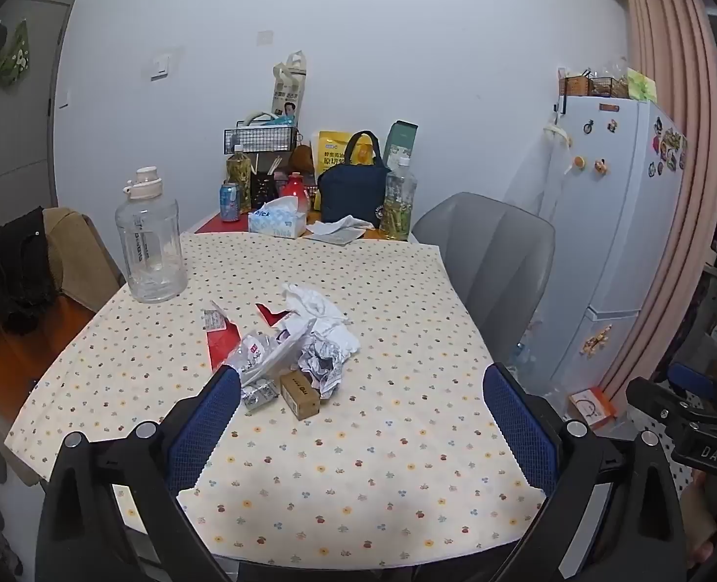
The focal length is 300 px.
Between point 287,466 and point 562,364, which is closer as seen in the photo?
point 287,466

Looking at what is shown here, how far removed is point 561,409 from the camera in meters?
0.92

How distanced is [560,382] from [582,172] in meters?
0.91

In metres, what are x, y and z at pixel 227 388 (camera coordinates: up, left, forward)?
(-0.036, 0.047, 0.098)

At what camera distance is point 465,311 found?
1.791 ft

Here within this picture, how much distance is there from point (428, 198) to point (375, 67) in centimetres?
60.0

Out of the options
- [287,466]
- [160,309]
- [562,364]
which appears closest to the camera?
[287,466]

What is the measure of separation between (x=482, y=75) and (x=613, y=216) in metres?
0.78

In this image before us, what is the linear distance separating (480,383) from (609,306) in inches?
38.81

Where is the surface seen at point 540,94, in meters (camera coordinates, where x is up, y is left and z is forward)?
(0.895, -0.838, 0.973)

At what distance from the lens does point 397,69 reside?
3.105 feet

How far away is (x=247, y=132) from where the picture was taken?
91.0 cm

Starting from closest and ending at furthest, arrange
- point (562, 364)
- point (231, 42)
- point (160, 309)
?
1. point (160, 309)
2. point (231, 42)
3. point (562, 364)

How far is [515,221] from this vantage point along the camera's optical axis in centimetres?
79.0

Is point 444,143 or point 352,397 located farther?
point 444,143

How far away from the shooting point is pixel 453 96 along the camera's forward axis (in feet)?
3.30

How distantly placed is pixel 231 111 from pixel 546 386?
1.70 metres

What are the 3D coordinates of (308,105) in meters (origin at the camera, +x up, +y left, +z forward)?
(0.720, 0.195, 1.000)

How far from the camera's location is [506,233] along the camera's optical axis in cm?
80.7

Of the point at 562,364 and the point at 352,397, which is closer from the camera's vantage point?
the point at 352,397

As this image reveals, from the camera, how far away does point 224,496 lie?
0.684 ft

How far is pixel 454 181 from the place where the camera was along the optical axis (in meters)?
1.19

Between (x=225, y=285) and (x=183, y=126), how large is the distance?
94.9 cm
